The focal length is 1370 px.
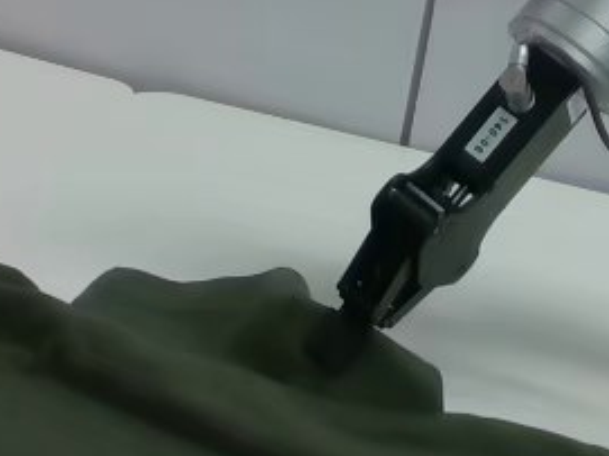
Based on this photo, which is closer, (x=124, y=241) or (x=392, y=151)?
(x=124, y=241)

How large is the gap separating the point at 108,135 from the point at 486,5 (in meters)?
0.237

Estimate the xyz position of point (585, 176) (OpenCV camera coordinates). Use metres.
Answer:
(0.171, -0.031, 0.840)

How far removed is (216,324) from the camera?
0.565 meters

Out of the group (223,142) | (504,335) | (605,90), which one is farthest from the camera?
(223,142)

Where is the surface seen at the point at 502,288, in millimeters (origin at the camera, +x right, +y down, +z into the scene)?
(97, 30, 676)

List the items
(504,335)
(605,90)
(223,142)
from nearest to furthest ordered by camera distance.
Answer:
(605,90) < (504,335) < (223,142)

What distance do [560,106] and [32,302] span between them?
0.714ft

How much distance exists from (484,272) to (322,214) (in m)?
0.097

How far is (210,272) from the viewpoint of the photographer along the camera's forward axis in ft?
2.097

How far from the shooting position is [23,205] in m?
0.686

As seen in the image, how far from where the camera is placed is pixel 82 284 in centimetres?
60.8

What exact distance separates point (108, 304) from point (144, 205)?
150 mm

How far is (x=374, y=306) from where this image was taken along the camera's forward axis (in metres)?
0.545

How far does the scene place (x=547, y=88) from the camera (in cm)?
51.7

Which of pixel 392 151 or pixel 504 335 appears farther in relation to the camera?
pixel 392 151

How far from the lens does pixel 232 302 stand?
582 mm

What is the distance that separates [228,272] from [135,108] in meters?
0.245

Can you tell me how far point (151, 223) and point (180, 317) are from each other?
130 mm

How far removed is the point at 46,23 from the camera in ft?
3.013

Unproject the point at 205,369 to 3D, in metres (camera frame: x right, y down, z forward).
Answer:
(-0.037, 0.054, 0.515)

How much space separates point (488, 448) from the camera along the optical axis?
492 mm
